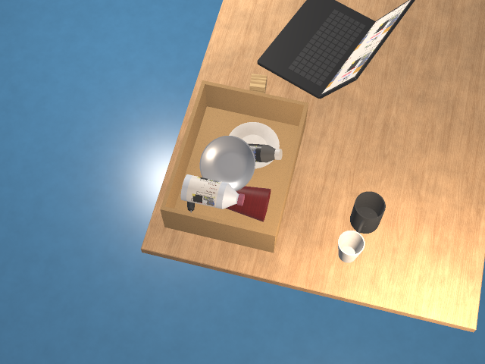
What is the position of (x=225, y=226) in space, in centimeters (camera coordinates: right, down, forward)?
(-4.3, 11.2, 188.5)

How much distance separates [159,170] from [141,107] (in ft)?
1.048

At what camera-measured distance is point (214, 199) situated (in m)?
1.881

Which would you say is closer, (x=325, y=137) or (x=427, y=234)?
(x=427, y=234)

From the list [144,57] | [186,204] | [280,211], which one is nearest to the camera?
[280,211]

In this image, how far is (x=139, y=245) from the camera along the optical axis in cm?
296.7

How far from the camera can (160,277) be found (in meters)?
2.908

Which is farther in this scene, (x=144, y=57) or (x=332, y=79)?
(x=144, y=57)

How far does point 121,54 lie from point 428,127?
1.689 m

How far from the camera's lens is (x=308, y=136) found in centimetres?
211.9

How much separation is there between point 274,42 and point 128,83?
1.211m

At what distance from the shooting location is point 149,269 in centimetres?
292.3

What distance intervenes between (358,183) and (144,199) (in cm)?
123.1

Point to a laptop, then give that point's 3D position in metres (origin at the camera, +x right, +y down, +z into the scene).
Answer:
(327,45), at (0.256, -0.408, 2.240)

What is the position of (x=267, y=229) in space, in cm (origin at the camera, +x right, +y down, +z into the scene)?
(6.6, 12.6, 199.5)

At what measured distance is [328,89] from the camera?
2.131 meters

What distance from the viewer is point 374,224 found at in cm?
193.8

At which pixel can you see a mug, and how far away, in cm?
(368, 209), 201.7 cm

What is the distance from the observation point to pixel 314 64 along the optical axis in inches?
87.04
